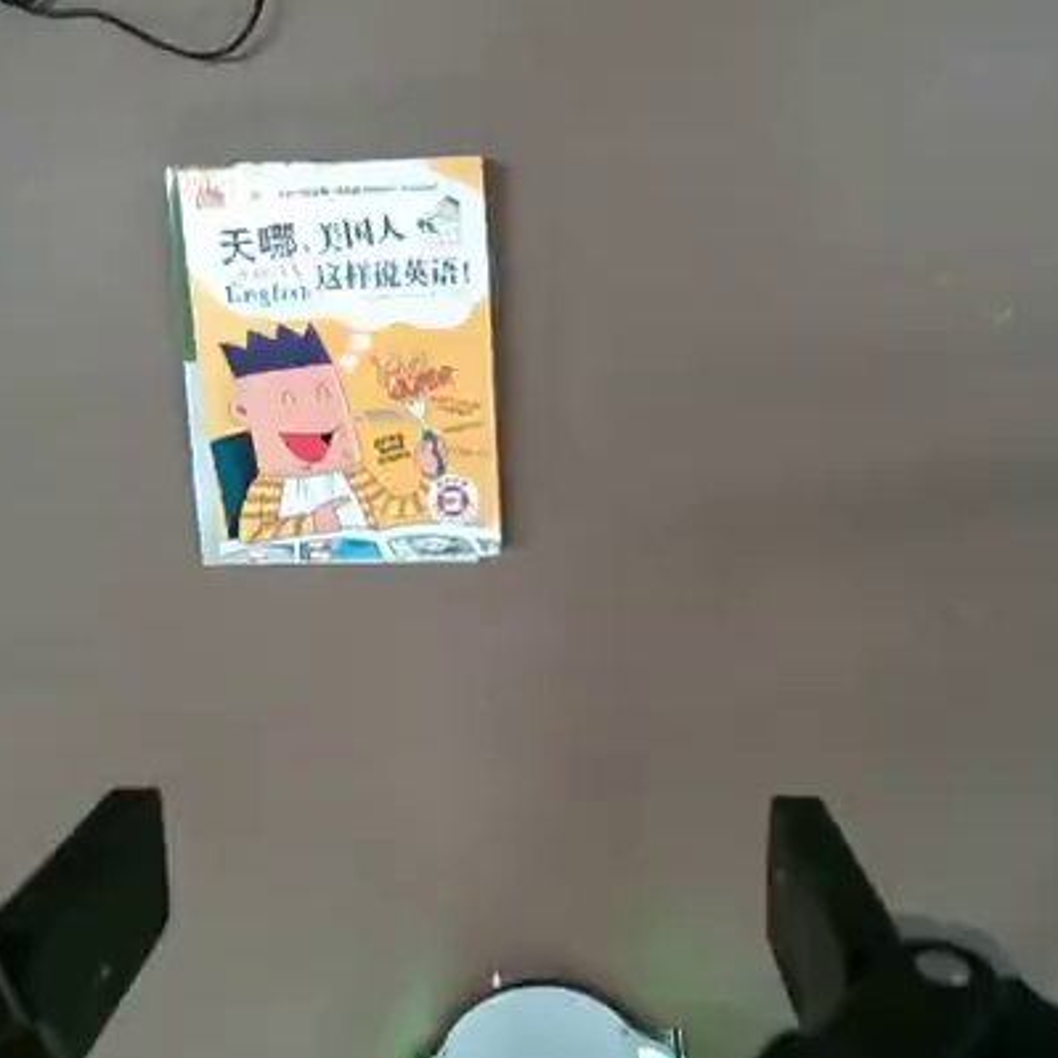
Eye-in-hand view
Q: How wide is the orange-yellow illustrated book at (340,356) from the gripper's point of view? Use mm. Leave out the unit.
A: 181
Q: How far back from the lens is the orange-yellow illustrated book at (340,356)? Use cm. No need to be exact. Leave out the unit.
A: 59
